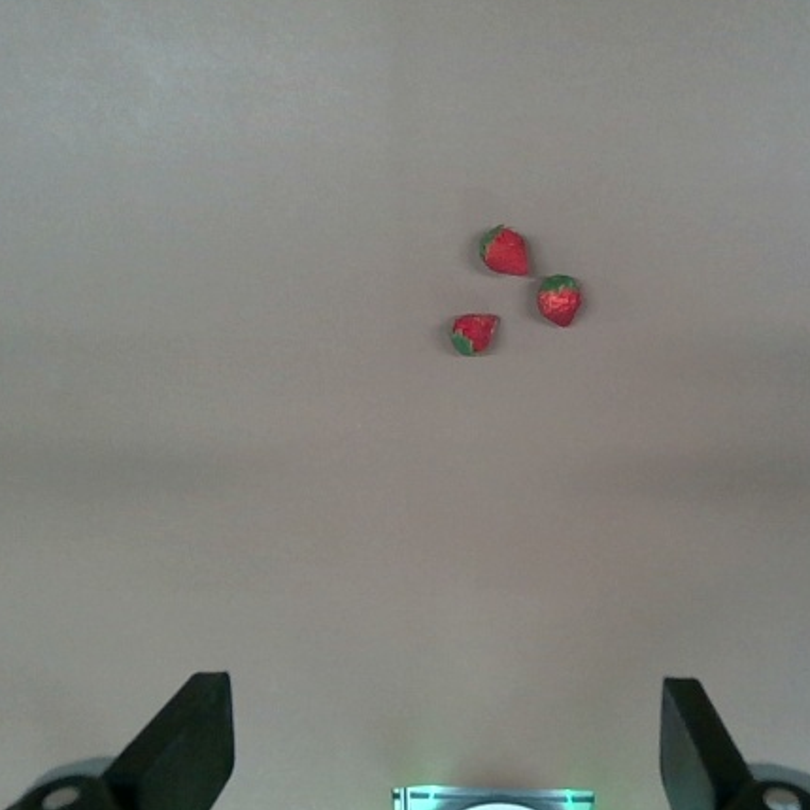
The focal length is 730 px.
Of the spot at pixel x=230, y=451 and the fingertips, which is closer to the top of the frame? the spot at pixel x=230, y=451
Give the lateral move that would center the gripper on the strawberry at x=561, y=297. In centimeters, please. 5.7 to the right
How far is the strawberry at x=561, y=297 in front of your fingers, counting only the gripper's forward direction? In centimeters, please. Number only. 37.4
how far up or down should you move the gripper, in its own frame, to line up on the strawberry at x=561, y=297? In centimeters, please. 11.0 up
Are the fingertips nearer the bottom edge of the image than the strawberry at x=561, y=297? yes
